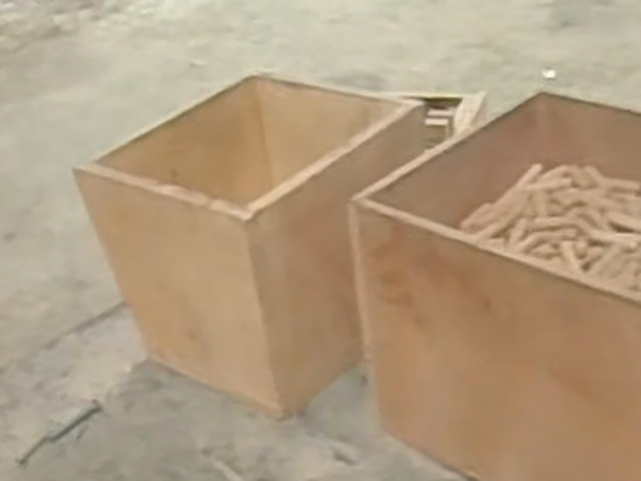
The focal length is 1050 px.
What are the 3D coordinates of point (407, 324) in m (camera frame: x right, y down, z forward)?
(0.071, 0.069, 0.864)

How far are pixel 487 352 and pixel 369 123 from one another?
1.064 ft

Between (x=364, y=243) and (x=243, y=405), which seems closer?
(x=364, y=243)

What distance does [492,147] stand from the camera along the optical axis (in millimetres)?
965

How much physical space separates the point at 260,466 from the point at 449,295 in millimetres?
269

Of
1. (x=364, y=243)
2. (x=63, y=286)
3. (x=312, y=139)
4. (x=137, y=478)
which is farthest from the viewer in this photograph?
(x=63, y=286)

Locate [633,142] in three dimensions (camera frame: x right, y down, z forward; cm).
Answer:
(27.3, -8.5, 94.9)

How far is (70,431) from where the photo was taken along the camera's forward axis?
1.026m

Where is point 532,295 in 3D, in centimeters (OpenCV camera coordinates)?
(14.9, 3.9, 75.1)

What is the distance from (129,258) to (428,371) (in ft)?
1.064

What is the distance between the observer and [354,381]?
3.439 feet

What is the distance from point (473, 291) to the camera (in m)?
0.785

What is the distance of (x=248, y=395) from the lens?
1.020m

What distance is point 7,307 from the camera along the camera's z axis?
2846 mm

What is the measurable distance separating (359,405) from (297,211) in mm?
225

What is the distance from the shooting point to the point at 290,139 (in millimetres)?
1130

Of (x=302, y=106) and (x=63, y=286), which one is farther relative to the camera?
(x=63, y=286)

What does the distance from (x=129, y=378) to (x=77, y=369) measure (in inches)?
2.68

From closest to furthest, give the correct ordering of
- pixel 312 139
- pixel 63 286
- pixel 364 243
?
pixel 364 243 < pixel 312 139 < pixel 63 286

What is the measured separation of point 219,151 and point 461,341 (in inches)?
16.35

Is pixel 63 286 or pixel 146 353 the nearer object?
pixel 146 353

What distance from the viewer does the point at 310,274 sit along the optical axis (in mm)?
955

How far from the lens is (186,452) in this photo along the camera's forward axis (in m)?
0.979
